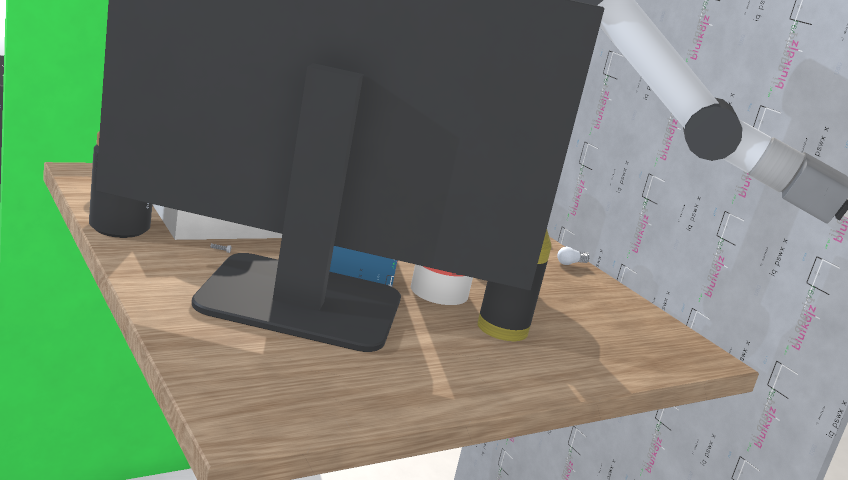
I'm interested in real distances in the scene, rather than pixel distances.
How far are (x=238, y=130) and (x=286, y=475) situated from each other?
1.285 feet

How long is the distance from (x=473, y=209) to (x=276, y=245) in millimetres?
330

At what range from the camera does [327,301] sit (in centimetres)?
104.1

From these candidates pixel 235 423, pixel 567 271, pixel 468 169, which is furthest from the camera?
pixel 567 271

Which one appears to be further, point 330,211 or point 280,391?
point 330,211

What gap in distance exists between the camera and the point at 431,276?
111.0 centimetres

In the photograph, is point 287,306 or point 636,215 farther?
point 636,215

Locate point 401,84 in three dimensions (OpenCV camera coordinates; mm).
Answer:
(-24, -164, 942)

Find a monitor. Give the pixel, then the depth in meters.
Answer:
(346, 140), 0.943 meters

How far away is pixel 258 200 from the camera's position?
100.6cm

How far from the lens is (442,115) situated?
94.8 cm

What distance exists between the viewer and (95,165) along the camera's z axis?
1.087 meters

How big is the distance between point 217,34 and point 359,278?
1.133 ft

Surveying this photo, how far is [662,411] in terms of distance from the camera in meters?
1.543

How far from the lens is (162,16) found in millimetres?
948

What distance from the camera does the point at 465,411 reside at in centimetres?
89.4

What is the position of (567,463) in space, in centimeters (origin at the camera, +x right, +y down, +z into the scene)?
(28.2, 43.9, 175.5)

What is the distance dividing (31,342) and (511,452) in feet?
3.285
